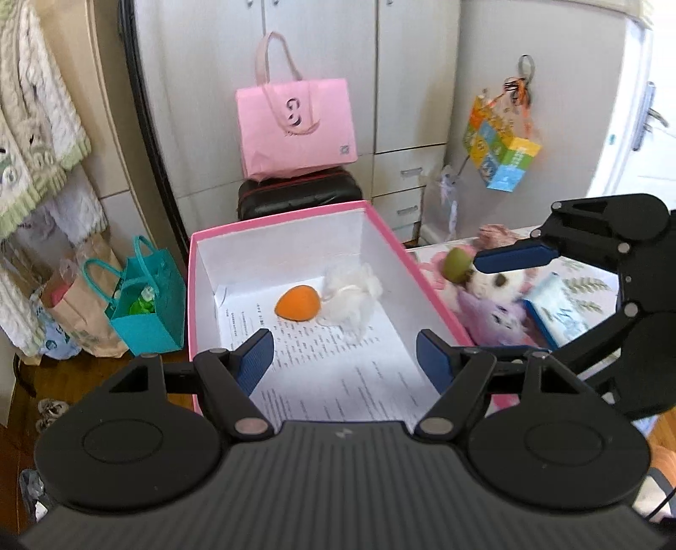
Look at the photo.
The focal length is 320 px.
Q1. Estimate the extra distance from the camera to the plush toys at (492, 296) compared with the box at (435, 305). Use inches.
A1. 3.2 in

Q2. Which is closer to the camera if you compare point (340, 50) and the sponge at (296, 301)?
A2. The sponge at (296, 301)

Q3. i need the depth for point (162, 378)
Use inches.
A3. 2.9 in

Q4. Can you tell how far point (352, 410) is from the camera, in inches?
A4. 11.2 in

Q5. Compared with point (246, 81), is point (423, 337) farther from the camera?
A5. No

